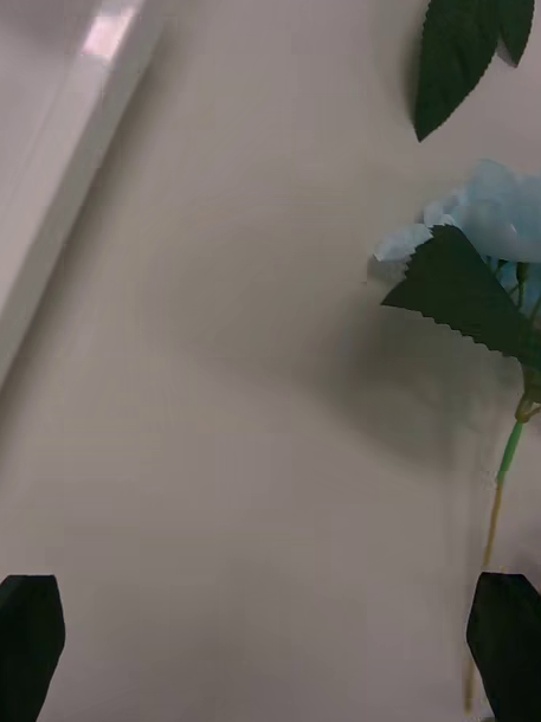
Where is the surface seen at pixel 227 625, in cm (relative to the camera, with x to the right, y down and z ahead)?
(-2.1, 13.1, 22.8)

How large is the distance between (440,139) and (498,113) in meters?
0.04

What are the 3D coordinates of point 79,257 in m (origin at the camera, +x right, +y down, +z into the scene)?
(-0.079, -0.043, 0.192)

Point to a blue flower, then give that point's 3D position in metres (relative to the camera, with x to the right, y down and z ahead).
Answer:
(497, 221), at (0.107, -0.066, 0.217)

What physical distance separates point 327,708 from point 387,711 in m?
0.04

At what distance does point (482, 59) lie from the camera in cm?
21.5

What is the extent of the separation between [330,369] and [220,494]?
79 mm

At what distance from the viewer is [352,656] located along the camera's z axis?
246mm

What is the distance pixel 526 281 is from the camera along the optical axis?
0.23 m

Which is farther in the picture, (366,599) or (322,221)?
(366,599)

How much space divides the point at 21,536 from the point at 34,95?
18.3 centimetres

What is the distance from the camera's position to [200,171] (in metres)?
0.20

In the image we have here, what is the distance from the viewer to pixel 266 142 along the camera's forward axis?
204mm

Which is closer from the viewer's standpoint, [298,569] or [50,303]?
[50,303]

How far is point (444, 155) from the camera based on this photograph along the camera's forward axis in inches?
8.79

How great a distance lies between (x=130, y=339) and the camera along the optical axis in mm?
201

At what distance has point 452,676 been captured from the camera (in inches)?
10.35
